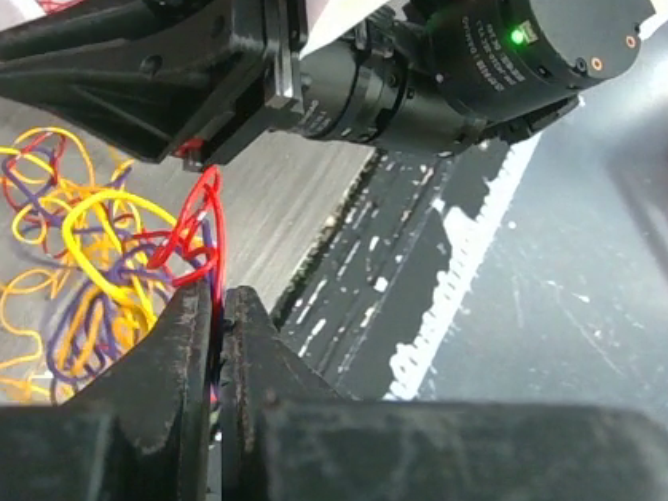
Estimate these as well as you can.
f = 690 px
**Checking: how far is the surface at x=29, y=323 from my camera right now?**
approx. 42 cm

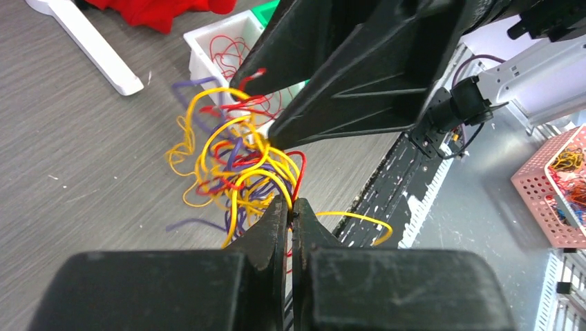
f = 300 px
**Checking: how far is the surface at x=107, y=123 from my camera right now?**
approx. 41 cm

